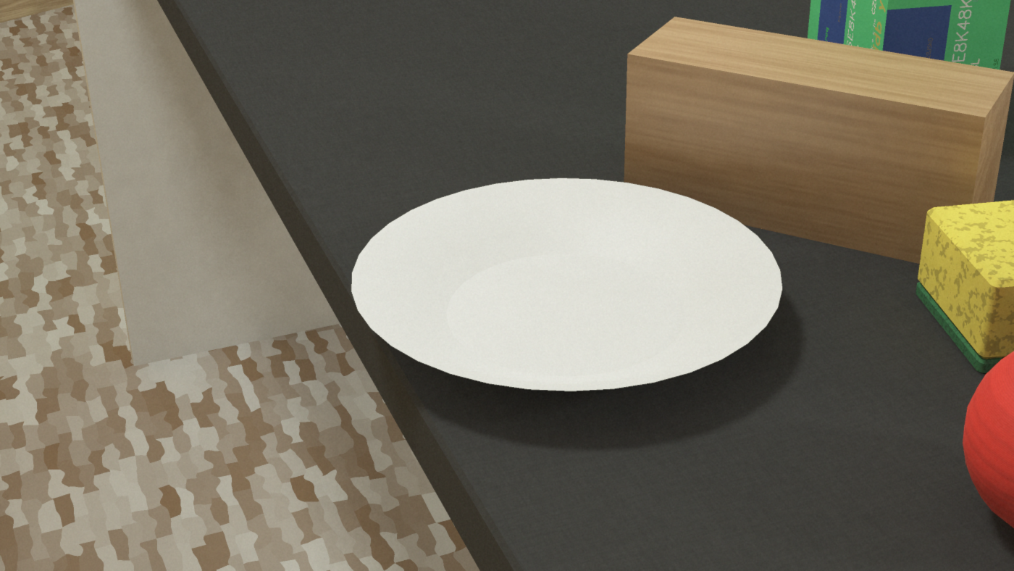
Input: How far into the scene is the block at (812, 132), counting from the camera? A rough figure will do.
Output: About 0.64 m
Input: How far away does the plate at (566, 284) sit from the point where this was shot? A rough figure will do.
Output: About 0.62 m
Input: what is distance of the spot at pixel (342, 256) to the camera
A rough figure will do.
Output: About 0.65 m
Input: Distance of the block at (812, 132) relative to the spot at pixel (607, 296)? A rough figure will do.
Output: About 0.12 m
